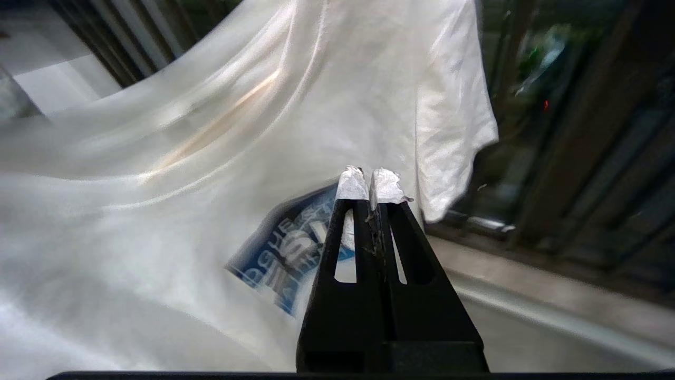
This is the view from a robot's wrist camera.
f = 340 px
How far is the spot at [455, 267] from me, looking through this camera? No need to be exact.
99 cm
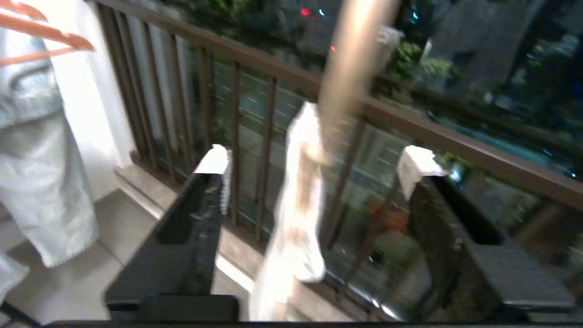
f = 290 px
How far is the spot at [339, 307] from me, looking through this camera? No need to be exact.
101 cm
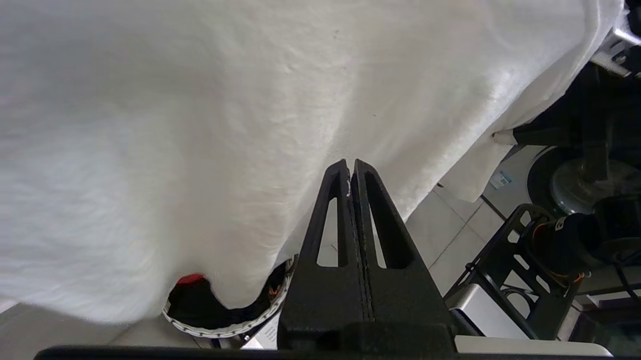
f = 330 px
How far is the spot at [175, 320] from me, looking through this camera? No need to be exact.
78 cm
